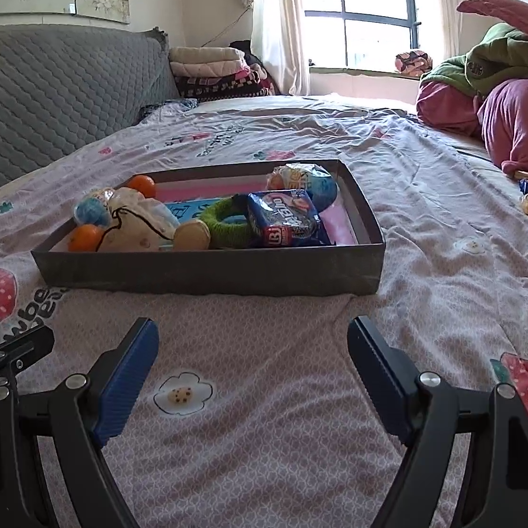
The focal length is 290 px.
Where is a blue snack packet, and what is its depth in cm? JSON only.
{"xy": [282, 217], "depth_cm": 21.1}
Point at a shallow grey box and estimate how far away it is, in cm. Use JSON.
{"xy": [301, 271], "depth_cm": 18.6}
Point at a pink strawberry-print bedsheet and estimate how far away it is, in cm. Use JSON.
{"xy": [285, 441], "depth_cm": 11.2}
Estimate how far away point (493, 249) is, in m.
0.213
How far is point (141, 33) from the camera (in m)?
1.429
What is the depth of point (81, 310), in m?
0.193
